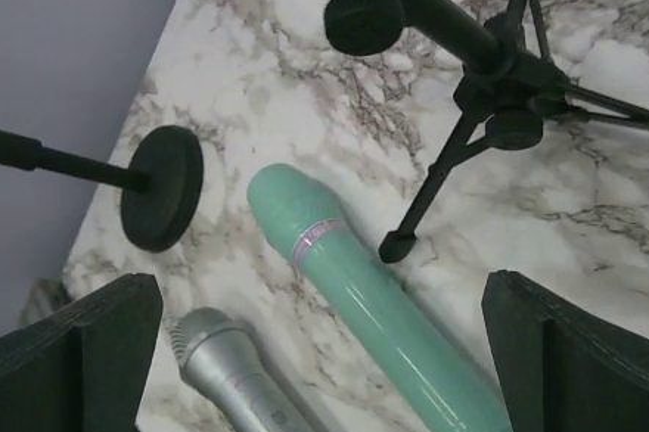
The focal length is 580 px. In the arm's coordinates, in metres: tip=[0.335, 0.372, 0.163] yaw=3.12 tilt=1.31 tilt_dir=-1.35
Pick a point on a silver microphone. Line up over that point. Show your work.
Silver microphone: at (214, 350)
Spot straight below the gripper: (557, 335)
Error right in the picture ≈ -0.193 m
Error up in the picture ≈ 0.007 m (measured parallel to the ground, though from here the point appears below the landing spot)
Picture right, in the arm's axes = (cos(yaw), sin(yaw)) = (cos(3.12), sin(3.12)) = (-1.000, 0.022)
Picture up, in the arm's axes = (-sin(yaw), cos(yaw)) = (-0.022, -1.000)
Move = error right × picture right + error up × picture up = -0.193 × (-1.000, 0.022) + 0.007 × (-0.022, -1.000) = (0.193, -0.011) m
New position = tip + move = (0.335, 0.372) + (0.193, -0.011) = (0.528, 0.361) m
Length of the move = √(0.193² + (-0.011)²) = 0.193 m
Lined up already (within 0.02 m)? 0.193 ≥ 0.02, so no
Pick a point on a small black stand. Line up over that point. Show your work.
Small black stand: at (161, 180)
Spot straight below the gripper: (557, 335)
Error right in the picture ≈ -0.302 m
Error up in the picture ≈ 0.152 m
Picture right, in the arm's axes = (cos(yaw), sin(yaw)) = (cos(3.12), sin(3.12)) = (-1.000, 0.022)
Picture up, in the arm's axes = (-sin(yaw), cos(yaw)) = (-0.022, -1.000)
Move = error right × picture right + error up × picture up = -0.302 × (-1.000, 0.022) + 0.152 × (-0.022, -1.000) = (0.299, -0.159) m
New position = tip + move = (0.335, 0.372) + (0.299, -0.159) = (0.634, 0.213) m
Length of the move = √(0.299² + (-0.159)²) = 0.339 m
Lined up already (within 0.02 m)? 0.339 ≥ 0.02, so no
